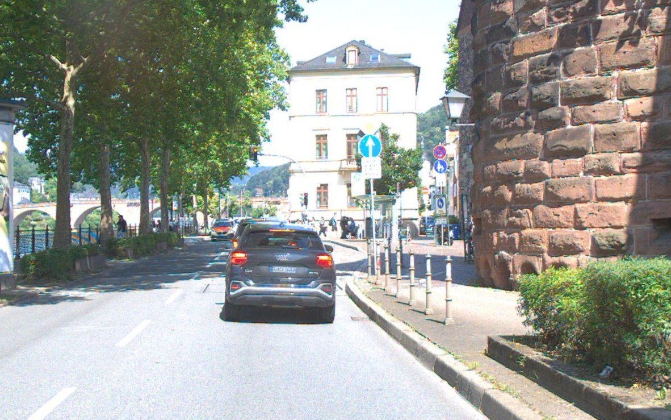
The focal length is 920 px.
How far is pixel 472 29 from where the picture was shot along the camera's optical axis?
63.8 feet

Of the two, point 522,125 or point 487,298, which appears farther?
point 522,125

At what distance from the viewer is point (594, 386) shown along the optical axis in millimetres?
6860

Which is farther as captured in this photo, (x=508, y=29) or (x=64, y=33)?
(x=64, y=33)

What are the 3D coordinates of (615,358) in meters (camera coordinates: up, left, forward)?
(-1.09, -2.15, 7.18)

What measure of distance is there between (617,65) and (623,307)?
31.6 ft

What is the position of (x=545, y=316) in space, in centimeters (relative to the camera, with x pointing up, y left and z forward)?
(-99, -204, 902)

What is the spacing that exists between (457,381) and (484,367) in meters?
0.35

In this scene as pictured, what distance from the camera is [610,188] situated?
52.3ft

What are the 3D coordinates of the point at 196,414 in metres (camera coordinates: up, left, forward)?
(-1.60, 1.14, 7.45)

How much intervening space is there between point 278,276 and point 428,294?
4.12 m

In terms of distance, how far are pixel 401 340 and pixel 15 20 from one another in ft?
63.3

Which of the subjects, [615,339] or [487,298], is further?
[487,298]

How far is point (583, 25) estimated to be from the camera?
16272mm

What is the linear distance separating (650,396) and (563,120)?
1079cm

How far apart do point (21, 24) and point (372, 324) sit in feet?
58.0

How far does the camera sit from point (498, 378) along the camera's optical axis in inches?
322

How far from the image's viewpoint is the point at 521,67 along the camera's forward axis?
17.2 metres

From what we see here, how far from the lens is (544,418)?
6.60 metres

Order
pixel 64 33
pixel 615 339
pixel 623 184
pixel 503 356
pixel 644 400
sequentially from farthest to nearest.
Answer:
pixel 64 33 > pixel 623 184 > pixel 503 356 > pixel 615 339 > pixel 644 400

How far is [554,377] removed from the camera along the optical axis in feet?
25.2

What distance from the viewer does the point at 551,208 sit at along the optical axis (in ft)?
54.6

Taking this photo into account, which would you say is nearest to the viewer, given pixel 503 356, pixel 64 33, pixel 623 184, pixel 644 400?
pixel 644 400
